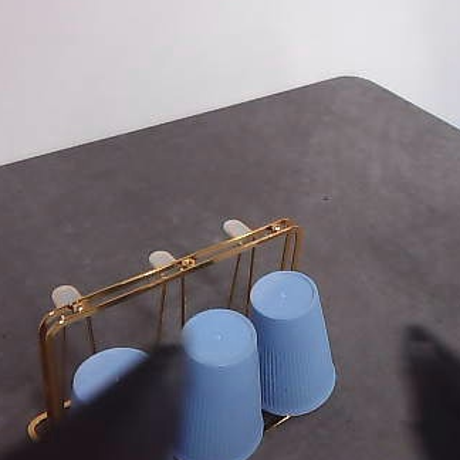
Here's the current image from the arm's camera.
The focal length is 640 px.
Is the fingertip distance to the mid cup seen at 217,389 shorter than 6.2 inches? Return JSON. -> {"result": false}
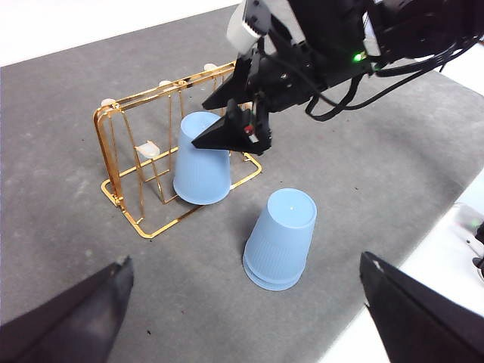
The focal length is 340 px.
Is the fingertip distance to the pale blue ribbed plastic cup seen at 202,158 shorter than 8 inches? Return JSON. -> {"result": false}
